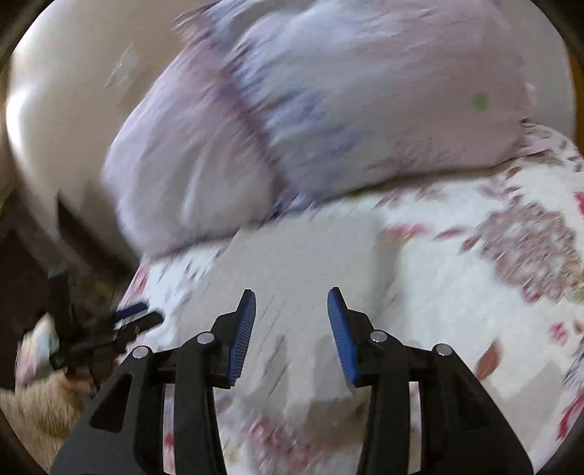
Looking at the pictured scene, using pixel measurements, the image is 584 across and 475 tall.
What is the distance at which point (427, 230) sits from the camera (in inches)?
7.92

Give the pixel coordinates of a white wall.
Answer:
(65, 121)

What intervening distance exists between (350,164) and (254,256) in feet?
0.557

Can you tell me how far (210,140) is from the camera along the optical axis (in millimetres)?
301

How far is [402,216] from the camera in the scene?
23.0 centimetres

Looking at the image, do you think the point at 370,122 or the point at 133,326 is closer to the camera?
the point at 133,326

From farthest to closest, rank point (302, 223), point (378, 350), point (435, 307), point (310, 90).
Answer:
point (302, 223) → point (310, 90) → point (435, 307) → point (378, 350)

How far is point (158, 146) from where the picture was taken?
0.313 meters

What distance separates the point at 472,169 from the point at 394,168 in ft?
0.369

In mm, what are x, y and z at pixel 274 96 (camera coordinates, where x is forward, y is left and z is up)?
(244, 22, 185)

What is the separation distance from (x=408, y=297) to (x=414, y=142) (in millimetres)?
176

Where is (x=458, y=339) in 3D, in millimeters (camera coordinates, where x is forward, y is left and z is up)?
(125, -127, -75)

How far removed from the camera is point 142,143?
0.318 metres

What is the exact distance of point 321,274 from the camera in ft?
0.695

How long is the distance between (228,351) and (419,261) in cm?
18.3

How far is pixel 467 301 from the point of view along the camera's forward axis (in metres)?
0.137

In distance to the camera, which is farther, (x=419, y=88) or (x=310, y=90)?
(x=310, y=90)

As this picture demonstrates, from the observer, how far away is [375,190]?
28.3cm
